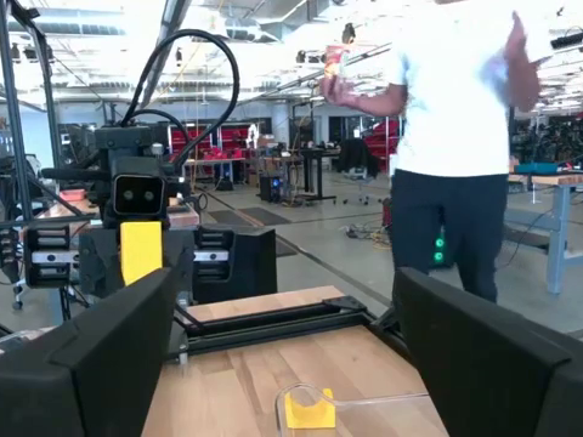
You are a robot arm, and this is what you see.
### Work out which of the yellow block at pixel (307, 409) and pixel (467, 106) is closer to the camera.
yellow block at pixel (307, 409)

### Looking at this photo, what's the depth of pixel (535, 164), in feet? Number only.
10.4

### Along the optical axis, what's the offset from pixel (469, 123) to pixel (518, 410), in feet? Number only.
-4.3

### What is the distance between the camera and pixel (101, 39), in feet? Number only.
14.7

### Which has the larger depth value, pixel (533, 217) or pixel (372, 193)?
pixel (372, 193)

